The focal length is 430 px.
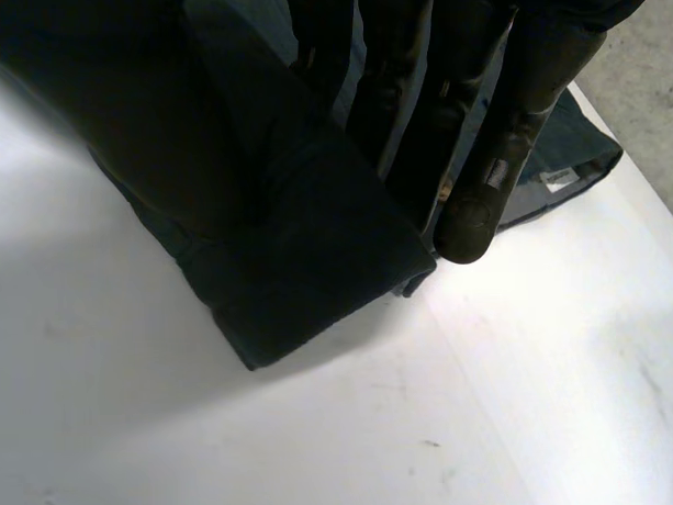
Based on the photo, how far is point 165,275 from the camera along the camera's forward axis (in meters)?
0.118

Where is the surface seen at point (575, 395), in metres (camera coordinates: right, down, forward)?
(0.113, 0.068, 0.205)

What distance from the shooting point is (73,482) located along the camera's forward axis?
3.36 inches

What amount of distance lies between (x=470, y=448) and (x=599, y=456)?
8.5cm

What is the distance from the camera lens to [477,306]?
19.4cm

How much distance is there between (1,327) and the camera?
0.297 ft

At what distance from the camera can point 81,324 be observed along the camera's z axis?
0.100m

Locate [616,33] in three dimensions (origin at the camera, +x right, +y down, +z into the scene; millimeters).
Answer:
(363, -284, 561)

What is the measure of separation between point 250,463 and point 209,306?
0.041 meters

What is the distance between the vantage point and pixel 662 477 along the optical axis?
21.4 cm

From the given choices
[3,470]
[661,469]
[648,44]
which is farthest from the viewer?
[648,44]

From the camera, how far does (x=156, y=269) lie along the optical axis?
117 millimetres

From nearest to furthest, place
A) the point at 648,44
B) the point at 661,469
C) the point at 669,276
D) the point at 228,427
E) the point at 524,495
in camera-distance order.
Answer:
the point at 228,427 → the point at 524,495 → the point at 661,469 → the point at 669,276 → the point at 648,44

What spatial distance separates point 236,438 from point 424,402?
6.9cm

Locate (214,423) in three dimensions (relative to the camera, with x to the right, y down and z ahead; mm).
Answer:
(-30, 42, 106)

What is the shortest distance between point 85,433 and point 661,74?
689 millimetres

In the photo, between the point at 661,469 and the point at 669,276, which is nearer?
the point at 661,469

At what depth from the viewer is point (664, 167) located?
55.0cm

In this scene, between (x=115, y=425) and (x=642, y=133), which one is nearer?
(x=115, y=425)

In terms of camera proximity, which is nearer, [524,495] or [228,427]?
[228,427]

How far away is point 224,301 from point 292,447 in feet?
0.140

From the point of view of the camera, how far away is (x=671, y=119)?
53.8cm

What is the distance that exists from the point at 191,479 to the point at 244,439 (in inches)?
0.60
